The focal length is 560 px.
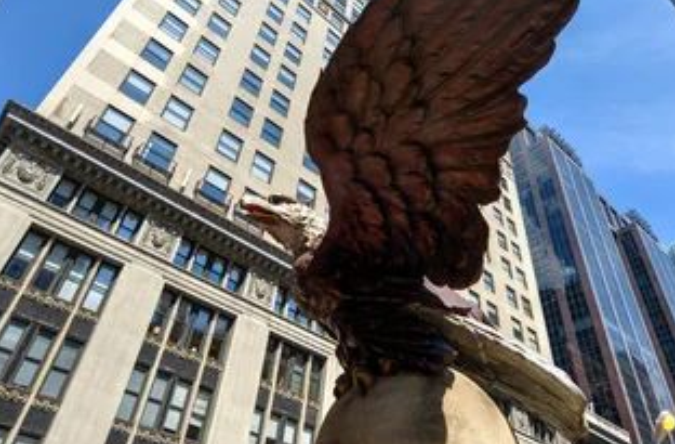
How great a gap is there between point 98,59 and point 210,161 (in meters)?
7.19

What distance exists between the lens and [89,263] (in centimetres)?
2284

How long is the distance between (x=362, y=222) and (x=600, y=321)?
7553cm

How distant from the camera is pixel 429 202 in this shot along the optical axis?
426 cm

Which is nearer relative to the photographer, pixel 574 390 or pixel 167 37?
pixel 574 390

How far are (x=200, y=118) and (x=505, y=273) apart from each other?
85.4 ft

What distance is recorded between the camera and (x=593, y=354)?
227 ft

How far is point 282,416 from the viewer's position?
25.3m

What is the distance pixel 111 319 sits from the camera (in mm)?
21938

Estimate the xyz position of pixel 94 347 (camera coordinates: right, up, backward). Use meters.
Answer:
(-8.74, -4.45, -21.04)

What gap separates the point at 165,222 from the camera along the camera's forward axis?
2536 centimetres

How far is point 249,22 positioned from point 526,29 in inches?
1433

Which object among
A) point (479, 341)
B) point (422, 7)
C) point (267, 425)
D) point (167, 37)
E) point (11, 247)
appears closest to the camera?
point (422, 7)

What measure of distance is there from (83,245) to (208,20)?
58.8ft

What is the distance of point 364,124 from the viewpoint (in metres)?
4.04

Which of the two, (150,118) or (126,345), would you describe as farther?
(150,118)

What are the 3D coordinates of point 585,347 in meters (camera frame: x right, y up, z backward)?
(31.62, -15.72, -70.58)

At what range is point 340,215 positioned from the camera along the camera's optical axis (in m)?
4.46

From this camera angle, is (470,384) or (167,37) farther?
(167,37)

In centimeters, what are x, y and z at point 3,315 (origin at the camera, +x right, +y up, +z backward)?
(-1126, -307, -1982)

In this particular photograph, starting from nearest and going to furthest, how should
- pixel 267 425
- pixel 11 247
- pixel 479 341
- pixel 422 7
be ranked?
pixel 422 7, pixel 479 341, pixel 11 247, pixel 267 425

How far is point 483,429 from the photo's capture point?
145 inches

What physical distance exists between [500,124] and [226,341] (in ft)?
75.1
